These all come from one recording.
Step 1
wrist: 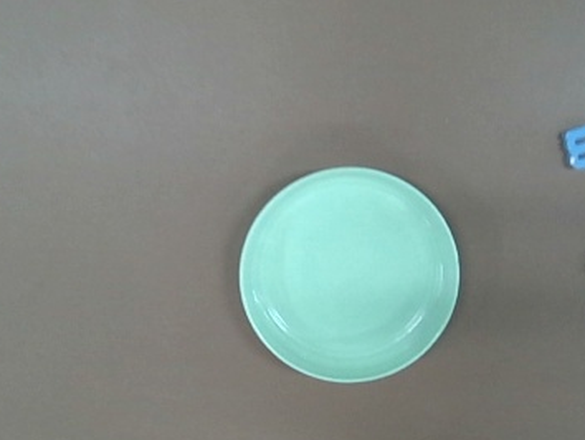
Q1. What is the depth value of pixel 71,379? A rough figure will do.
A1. I'd say 62 centimetres.

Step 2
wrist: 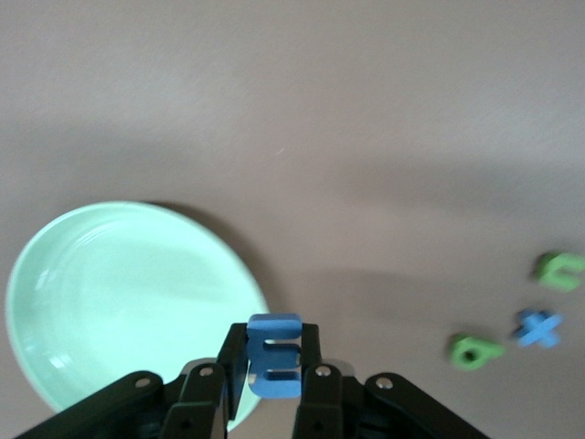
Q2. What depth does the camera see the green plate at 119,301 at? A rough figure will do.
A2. Depth: 28 centimetres.

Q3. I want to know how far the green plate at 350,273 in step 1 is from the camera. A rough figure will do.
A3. Close to 60 centimetres.

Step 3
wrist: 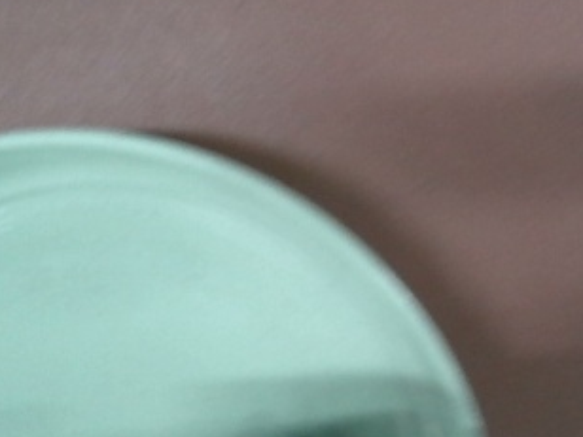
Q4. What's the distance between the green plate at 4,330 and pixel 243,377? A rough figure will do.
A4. Roughly 7 centimetres in a straight line.

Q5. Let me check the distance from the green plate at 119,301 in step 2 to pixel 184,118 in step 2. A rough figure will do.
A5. I'd say 15 centimetres.

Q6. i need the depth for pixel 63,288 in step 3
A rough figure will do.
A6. The depth is 21 centimetres.

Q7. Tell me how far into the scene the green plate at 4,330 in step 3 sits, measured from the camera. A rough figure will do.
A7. The depth is 21 centimetres.

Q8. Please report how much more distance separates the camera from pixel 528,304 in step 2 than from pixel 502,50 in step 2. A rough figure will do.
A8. Around 4 centimetres, I think.

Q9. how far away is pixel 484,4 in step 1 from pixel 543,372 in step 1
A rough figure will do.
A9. About 35 centimetres.

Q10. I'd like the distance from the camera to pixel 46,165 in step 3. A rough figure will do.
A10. About 19 centimetres.

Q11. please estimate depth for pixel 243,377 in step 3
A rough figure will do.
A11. It's 20 centimetres away.

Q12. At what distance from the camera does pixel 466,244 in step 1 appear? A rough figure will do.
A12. Looks like 60 centimetres.

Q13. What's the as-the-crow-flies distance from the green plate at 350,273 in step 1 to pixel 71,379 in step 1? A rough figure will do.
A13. Around 29 centimetres.

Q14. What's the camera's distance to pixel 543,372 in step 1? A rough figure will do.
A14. I'd say 62 centimetres.

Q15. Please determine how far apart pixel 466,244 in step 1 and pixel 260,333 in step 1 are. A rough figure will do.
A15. Around 21 centimetres.

